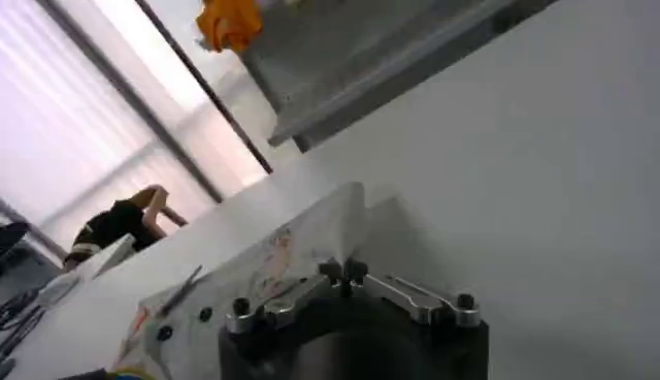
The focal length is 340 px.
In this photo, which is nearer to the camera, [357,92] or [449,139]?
[449,139]

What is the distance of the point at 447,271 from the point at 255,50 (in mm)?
1374

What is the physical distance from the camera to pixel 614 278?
0.570 feet

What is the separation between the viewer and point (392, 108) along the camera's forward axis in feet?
1.790

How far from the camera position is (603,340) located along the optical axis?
0.156 meters

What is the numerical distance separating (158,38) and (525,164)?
178.4cm

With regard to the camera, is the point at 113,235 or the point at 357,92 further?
the point at 113,235

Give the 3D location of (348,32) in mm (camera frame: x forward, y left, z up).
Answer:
(1346, -55, 648)

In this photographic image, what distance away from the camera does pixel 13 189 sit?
204.5cm

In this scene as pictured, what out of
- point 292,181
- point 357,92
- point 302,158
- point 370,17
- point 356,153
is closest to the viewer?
point 356,153

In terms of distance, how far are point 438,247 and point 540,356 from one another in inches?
4.08

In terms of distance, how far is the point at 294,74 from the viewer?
1429 mm

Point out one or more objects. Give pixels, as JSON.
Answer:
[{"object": "shirt", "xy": [300, 232]}]

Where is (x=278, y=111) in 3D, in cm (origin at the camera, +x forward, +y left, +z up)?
(149.6, 24.1, 37.5)

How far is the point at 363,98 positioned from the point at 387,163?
1.085 m

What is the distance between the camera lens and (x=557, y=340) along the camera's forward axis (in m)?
0.166

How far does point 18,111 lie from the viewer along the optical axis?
179.9 centimetres

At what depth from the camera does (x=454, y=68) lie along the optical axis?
533mm
